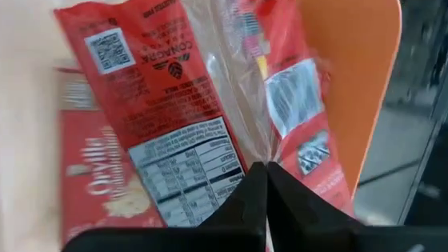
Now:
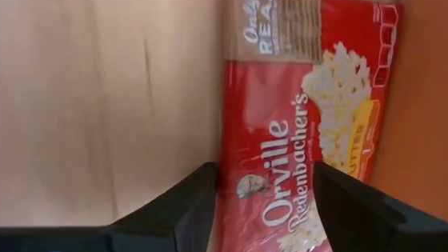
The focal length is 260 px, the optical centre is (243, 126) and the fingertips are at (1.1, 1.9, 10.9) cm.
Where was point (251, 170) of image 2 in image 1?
[74, 162]
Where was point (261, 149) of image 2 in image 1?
[81, 151]
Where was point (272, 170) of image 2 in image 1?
[91, 163]
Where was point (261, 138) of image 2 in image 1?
[80, 146]
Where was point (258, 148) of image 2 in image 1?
[78, 151]
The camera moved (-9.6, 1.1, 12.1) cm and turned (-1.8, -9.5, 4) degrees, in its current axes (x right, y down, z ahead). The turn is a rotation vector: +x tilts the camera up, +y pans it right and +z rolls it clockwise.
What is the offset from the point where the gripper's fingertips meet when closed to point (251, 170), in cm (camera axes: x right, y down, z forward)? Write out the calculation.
Match in image 1: (74, 162)
Lens distortion: small
Corrected for the turn = (74, 162) rotated by (1.8, 9.5, -4) degrees = (133, 160)
Parallax in x = 133 − 251 = -118 px
Pixels from centre = 133 − 243 = -110 px
Depth = (focal length × move right − pixels from centre × move ahead) ÷ parallax = (260 × (-9.6) − (-110) × 12.1) ÷ (-118) = (-2496 − (-1331)) ÷ (-118) = -1165 ÷ (-118) = 9.9 cm
Right of the camera = (x − centre x) × depth ÷ focal length = (251 − 243) × 9.9 ÷ 260 = 0.3 cm
Down from the camera = (y − centre y) × depth ÷ focal length = (170 − 126) × 9.9 ÷ 260 = 1.7 cm
Offset = (right, down, depth) − fingertips = (0.3, 1.7, 9.9) − (1.1, 1.9, 10.9) = (-0.8, -0.2, -1.0) cm
Between the fingers? yes
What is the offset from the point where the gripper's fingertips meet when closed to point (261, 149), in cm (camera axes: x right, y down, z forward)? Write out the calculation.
Match in image 1: (81, 151)
Lens distortion: small
Corrected for the turn = (81, 151) rotated by (1.8, 9.5, -4) degrees = (138, 150)
Parallax in x = 138 − 261 = -123 px
Pixels from centre = 138 − 243 = -105 px
Depth = (focal length × move right − pixels from centre × move ahead) ÷ parallax = (260 × (-9.6) − (-105) × 12.1) ÷ (-123) = (-2496 − (-1270.5)) ÷ (-123) = -1225.5 ÷ (-123) = 10.0 cm
Right of the camera = (x − centre x) × depth ÷ focal length = (261 − 243) × 10.0 ÷ 260 = 0.7 cm
Down from the camera = (y − centre y) × depth ÷ focal length = (149 − 126) × 10.0 ÷ 260 = 0.9 cm
Offset = (right, down, depth) − fingertips = (0.7, 0.9, 10.0) − (1.1, 1.9, 10.9) = (-0.4, -1.0, -0.9) cm
Between the fingers? maybe
